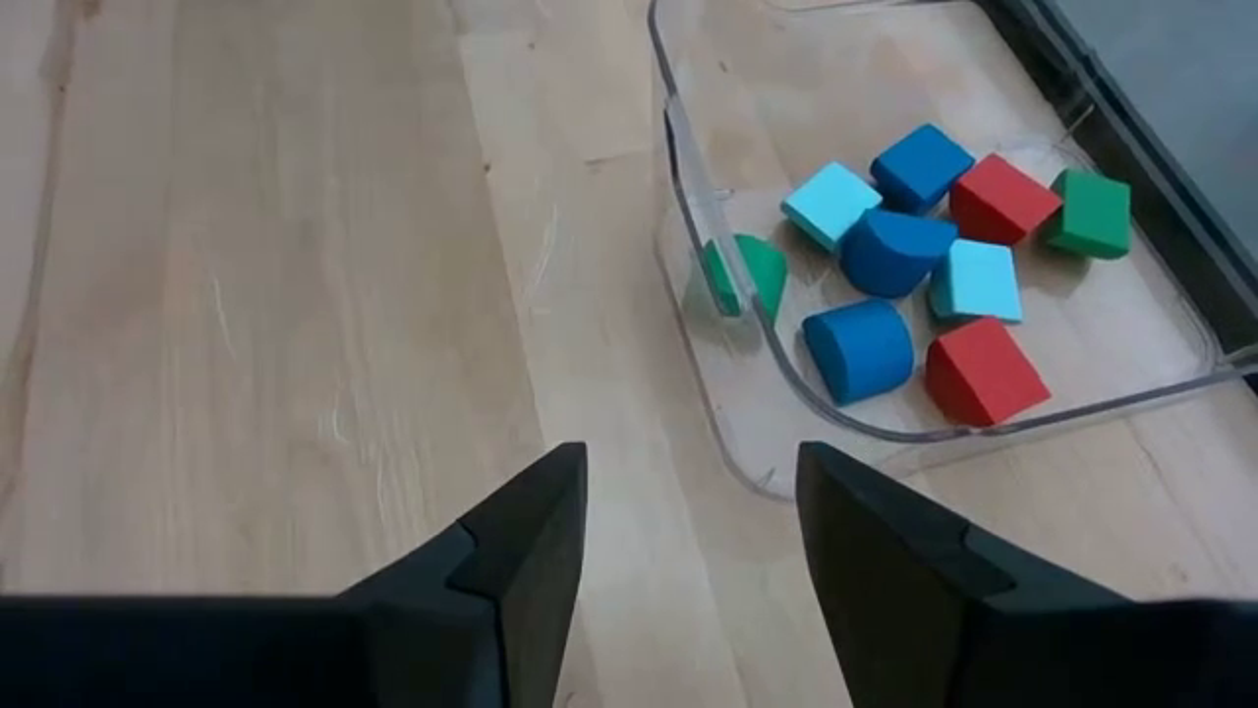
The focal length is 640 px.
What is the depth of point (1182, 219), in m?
0.29
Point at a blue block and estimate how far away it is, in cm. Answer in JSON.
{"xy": [857, 341], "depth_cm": 24.6}
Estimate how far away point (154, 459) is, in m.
0.23
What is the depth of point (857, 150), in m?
0.32
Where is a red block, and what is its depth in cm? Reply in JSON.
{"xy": [985, 386], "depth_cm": 23.9}
